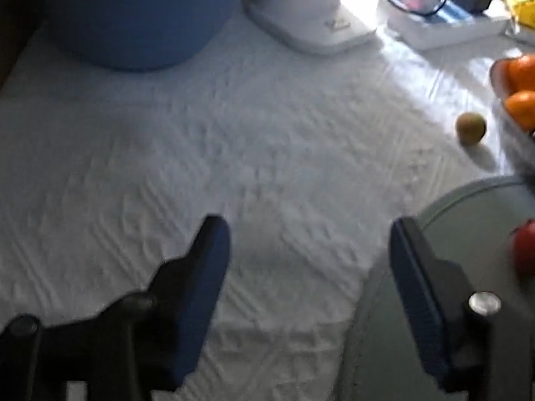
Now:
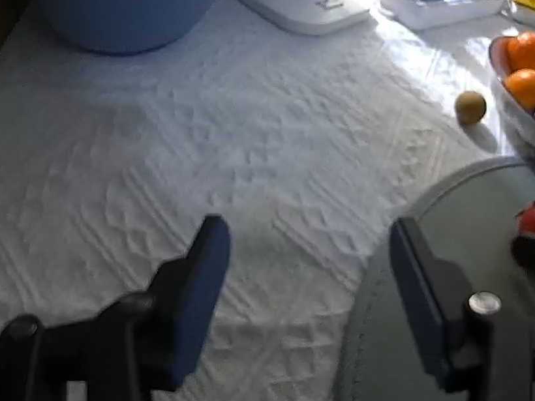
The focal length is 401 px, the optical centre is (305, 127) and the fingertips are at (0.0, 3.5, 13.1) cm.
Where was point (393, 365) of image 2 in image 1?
[391, 368]
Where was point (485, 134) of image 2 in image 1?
[484, 154]
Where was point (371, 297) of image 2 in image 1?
[371, 305]
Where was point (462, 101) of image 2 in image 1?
[462, 121]
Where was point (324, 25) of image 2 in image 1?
[331, 45]
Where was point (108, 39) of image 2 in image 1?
[123, 56]
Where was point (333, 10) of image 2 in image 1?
[340, 31]
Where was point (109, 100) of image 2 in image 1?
[124, 114]
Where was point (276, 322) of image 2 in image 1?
[282, 328]
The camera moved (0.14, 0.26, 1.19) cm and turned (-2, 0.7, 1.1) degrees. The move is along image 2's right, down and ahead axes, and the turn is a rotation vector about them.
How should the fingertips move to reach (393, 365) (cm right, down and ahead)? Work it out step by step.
Match in image 1: (391, 368)
Lens distortion: too large to triangulate
Estimated depth ≈ 13.7 cm
Right of the camera ≈ 3.5 cm
Down from the camera ≈ 9.5 cm
From the fingertips = (right, down, depth) − fingertips = (3.5, 9.5, 13.7) − (0.0, 3.5, 13.1) = (3.5, 6.0, 0.6) cm
Between the fingers? no
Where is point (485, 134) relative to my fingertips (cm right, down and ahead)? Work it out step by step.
Match in image 1: (484, 154)
Lens distortion: too large to triangulate
Estimated depth ≈ 26.0 cm
Right of the camera ≈ 12.5 cm
Down from the camera ≈ 0.5 cm
From the fingertips = (right, down, depth) − fingertips = (12.5, 0.5, 26.0) − (0.0, 3.5, 13.1) = (12.5, -3.0, 12.9) cm
Between the fingers? no
